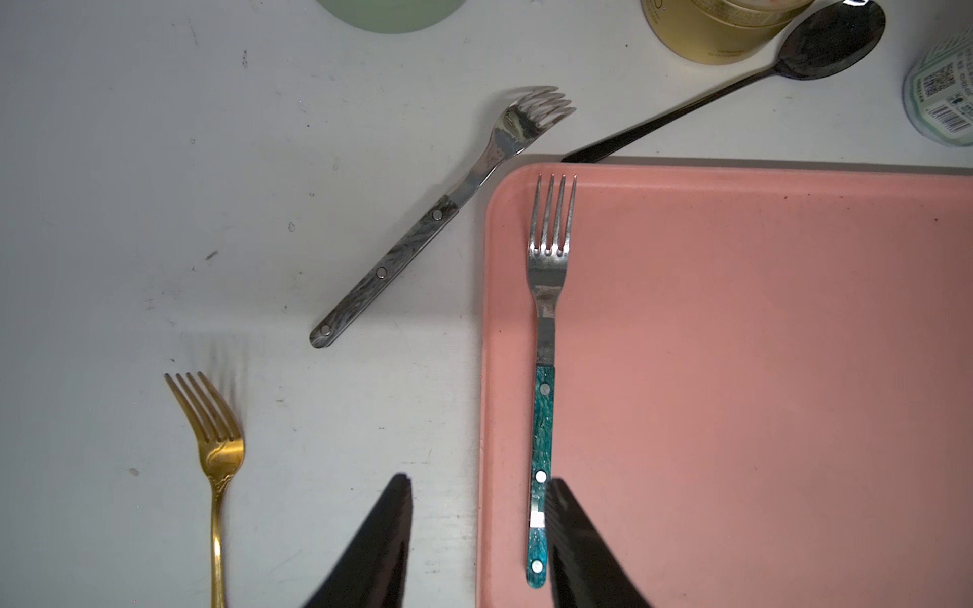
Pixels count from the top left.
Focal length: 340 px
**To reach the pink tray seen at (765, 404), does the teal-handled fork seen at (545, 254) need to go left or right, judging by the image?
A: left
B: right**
B

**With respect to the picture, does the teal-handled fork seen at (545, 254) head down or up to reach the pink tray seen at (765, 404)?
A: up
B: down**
B

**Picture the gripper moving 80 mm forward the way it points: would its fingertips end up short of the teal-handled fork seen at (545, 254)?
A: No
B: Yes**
B

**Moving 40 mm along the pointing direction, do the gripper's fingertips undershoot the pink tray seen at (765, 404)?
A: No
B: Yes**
B

